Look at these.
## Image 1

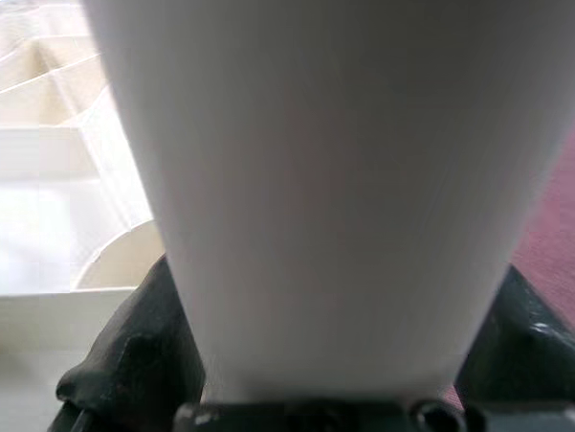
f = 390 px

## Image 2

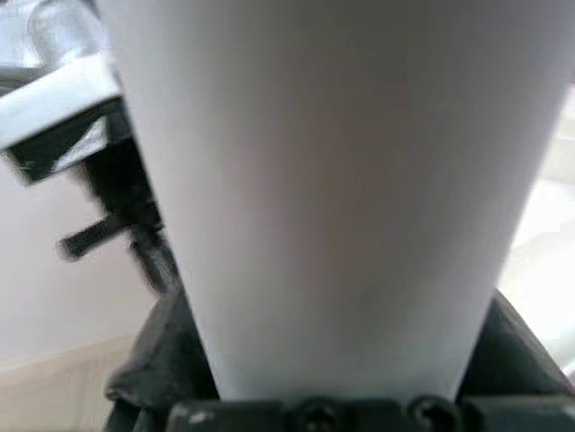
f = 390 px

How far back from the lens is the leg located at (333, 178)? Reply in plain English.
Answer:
Approximately 4.9 cm.
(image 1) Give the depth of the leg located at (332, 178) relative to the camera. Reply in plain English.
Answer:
Looks like 4.7 cm.
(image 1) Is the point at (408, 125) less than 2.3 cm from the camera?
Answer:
no
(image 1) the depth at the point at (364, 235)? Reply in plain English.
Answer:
5.1 cm or so.
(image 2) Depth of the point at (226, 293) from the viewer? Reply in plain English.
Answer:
The point at (226, 293) sits about 6.4 cm away.
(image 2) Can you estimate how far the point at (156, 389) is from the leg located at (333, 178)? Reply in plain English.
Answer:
I get 4.9 cm.
